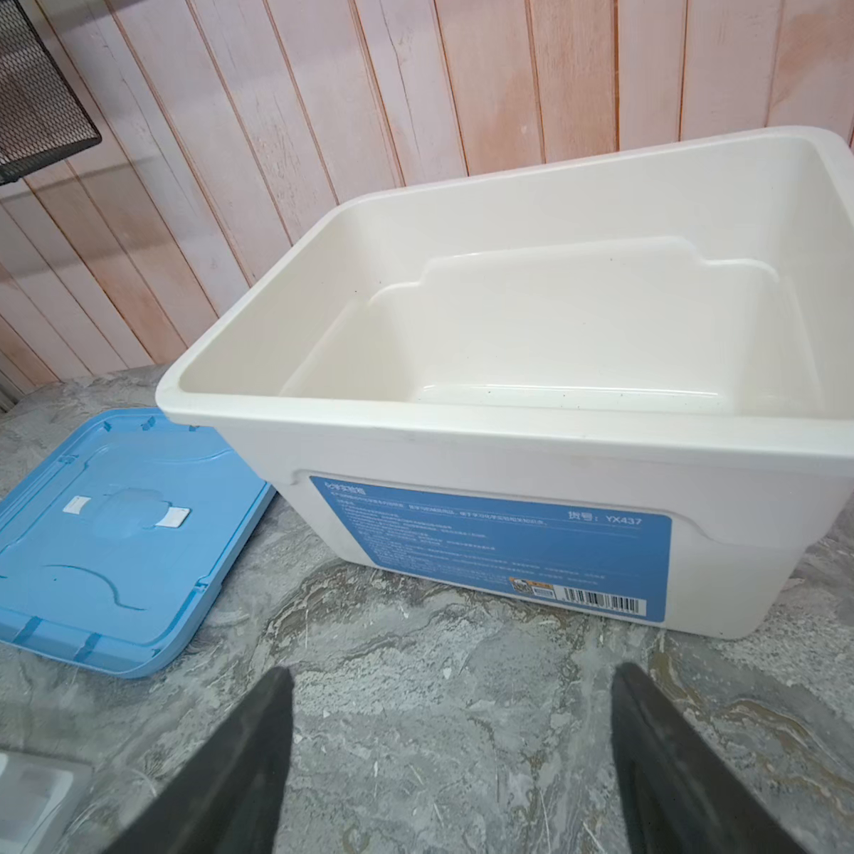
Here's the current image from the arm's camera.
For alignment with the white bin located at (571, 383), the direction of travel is right.
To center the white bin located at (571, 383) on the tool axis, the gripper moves 109mm right and 73mm down.
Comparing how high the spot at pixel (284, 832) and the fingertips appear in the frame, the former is lower.
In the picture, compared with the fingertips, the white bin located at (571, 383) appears higher.
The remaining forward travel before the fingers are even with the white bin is 317mm.
